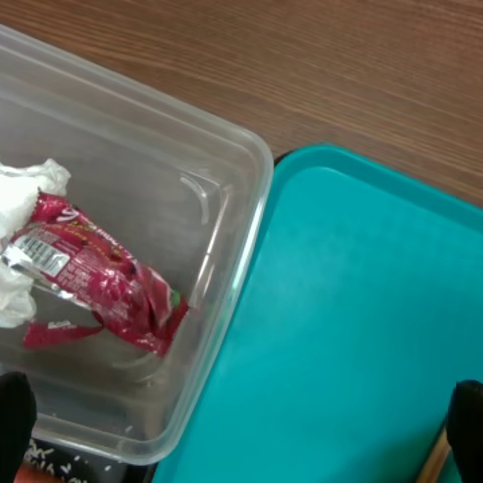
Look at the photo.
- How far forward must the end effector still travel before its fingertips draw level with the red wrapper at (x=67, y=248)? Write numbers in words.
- One hundred fifty-three millimetres
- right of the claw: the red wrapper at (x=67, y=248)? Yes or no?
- No
